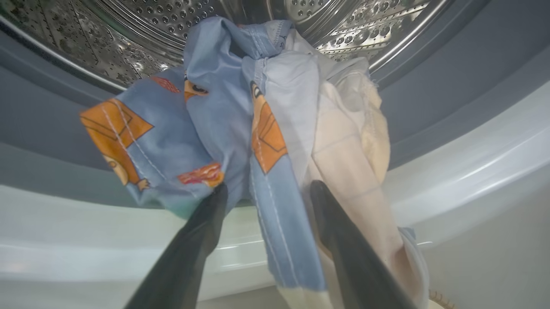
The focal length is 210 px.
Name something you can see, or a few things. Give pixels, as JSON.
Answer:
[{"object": "clothes", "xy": [223, 107]}, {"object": "steel drum", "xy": [128, 25]}]

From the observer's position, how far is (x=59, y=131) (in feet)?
0.358
